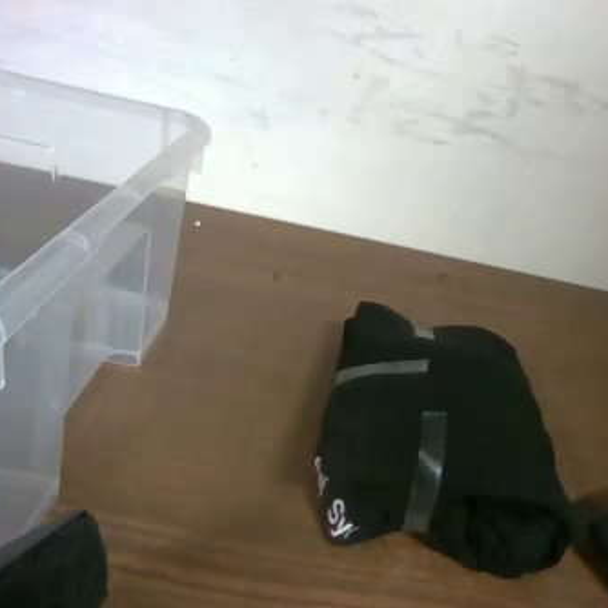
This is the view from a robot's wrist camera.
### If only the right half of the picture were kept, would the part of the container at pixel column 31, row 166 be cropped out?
Yes.

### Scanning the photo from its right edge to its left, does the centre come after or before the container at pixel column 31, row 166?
Before.

